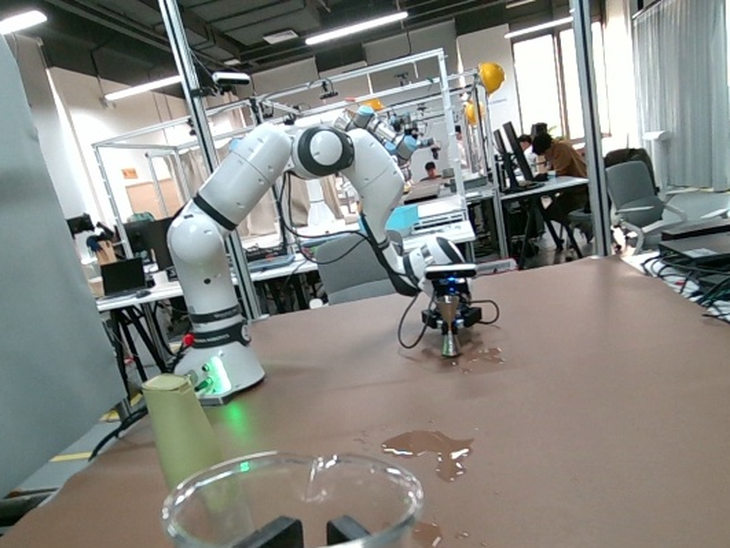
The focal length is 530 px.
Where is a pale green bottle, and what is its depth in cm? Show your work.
Pixel: (187, 441)
Endpoints: (156, 434), (207, 417)
Size in pixels = sqrt((207 - 156)^2 + (434 - 417)^2) = 54 px
Physical size: about 5.7 cm
Depth = focal length * physical size / size in pixels = 530 * 5.7 / 54 = 55.9 cm
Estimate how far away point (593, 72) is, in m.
1.49
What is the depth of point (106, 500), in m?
0.85
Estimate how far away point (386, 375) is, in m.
1.11
